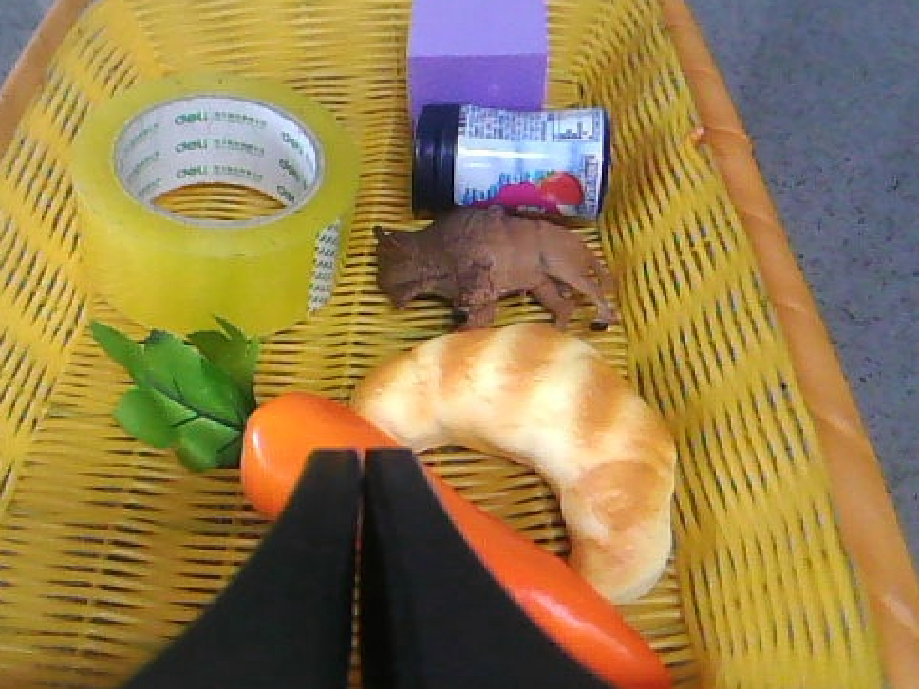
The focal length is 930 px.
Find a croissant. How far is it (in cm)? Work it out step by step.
Pixel: (538, 409)
Endpoints: (423, 342), (672, 526)
Size in pixels = sqrt((672 - 423)**2 + (526 - 342)**2) = 310 px
True size ~ 9.8 cm
Distance = focal length * true size / size in pixels = 930 * 9.8 / 310 = 29.4 cm
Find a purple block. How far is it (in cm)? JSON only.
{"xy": [477, 40], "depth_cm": 40.0}
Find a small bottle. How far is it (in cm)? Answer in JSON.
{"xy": [507, 160], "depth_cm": 37.9}
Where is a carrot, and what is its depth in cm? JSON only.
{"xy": [289, 439], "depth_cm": 28.4}
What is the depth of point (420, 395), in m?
0.31
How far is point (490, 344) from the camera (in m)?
0.31
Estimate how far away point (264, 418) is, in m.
0.29
